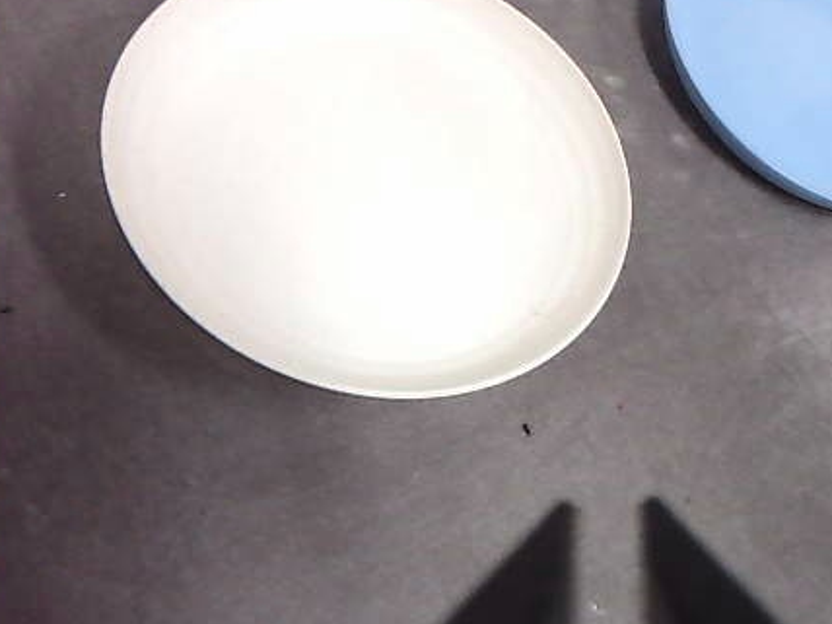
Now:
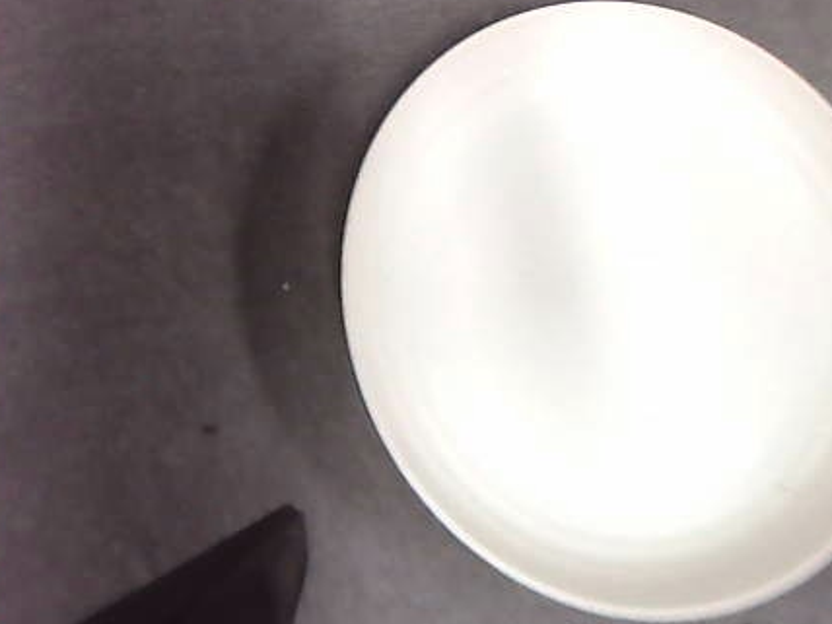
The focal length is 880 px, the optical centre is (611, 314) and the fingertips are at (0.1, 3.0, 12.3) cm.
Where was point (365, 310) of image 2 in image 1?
[133, 200]
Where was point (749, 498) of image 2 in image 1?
[507, 321]
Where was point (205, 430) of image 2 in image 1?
[1, 311]
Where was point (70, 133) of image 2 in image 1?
out of view
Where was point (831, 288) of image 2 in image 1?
[556, 162]
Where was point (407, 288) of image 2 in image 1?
[169, 181]
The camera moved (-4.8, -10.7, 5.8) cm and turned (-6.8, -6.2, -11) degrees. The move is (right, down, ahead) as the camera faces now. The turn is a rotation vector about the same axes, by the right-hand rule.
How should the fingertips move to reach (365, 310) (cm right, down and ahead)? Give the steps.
Same point in image 1: (133, 200)
Lens distortion: small
Without the rotation = (133, 200) rotated by (6.8, 6.2, 11) degrees = (277, 21)
Shift in y = 21 - 310 = -289 px
Pixels from centre = 21 - 314 = -293 px
Depth = (focal length * move down - pixels from centre * move ahead) / shift = (880 * (-10.7) - (-293) * 5.8) / (-289) = (-9416 - (-1699.4)) / (-289) = -7716.6 / (-289) = 26.7 cm
Right of the camera = (x - centre x) * depth / focal length = (365 - 611) * 26.7 / 880 = -7.5 cm
Down from the camera = (y - centre y) * depth / focal length = (310 - 314) * 26.7 / 880 = -0.1 cm
From the fingertips = (right, down, depth) - fingertips = (-7.5, -0.1, 26.7) - (0.1, 3.0, 12.3) = (-7.6, -3.1, 14.4) cm
Would the fingertips close on that exact spot? no
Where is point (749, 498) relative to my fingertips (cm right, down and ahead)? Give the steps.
Same point in image 1: (507, 321)
Lens distortion: small
Without the rotation = (507, 321) rotated by (6.8, 6.2, 11) degrees = (612, 206)
Shift in y = 206 - 498 = -292 px
Pixels from centre = 206 - 314 = -108 px
Depth = (focal length * move down - pixels from centre * move ahead) / shift = (880 * (-10.7) - (-108) * 5.8) / (-292) = (-9416 - (-626.4)) / (-292) = -8789.6 / (-292) = 30.1 cm
Right of the camera = (x - centre x) * depth / focal length = (749 - 611) * 30.1 / 880 = 4.7 cm
Down from the camera = (y - centre y) * depth / focal length = (498 - 314) * 30.1 / 880 = 6.3 cm
From the fingertips = (right, down, depth) - fingertips = (4.7, 6.3, 30.1) - (0.1, 3.0, 12.3) = (4.6, 3.3, 17.8) cm
Would the fingertips close on that exact spot? no
